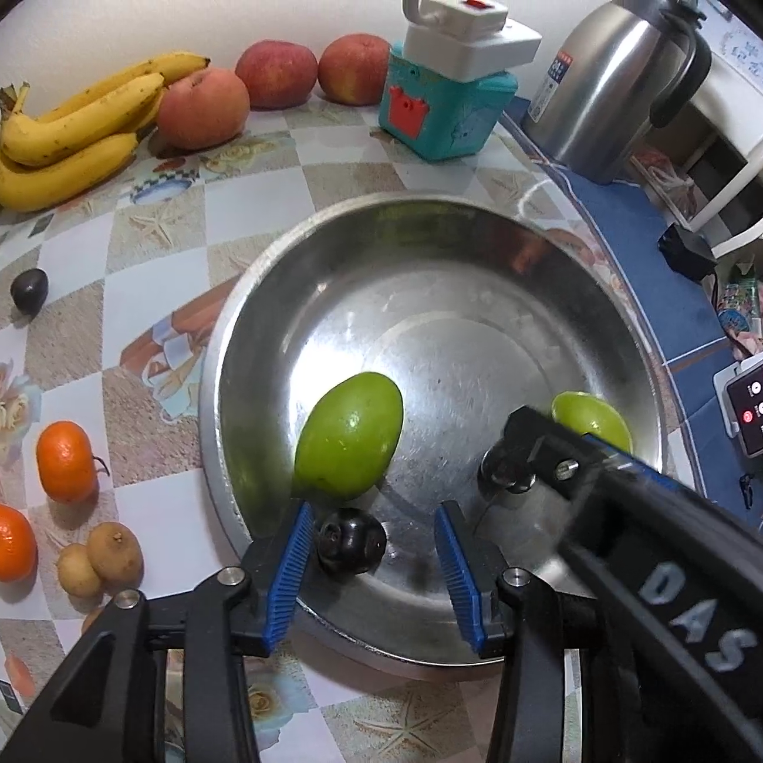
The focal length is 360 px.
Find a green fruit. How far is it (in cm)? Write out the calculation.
Location: (349, 435)
Endpoints: (331, 496), (369, 372)
Span in pixels = √((369 - 331)² + (496 - 372)²) = 130 px
Physical span ≈ 5.1 cm
Distance from the camera = focal length × physical span / span in pixels = 360 × 5.1 / 130 = 14.1 cm
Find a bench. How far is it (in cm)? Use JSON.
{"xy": [258, 194], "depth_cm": 19.2}
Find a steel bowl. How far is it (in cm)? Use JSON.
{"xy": [481, 235], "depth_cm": 18.3}
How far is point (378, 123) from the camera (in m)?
0.236
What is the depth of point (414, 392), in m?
0.173
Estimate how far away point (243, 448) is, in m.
0.132
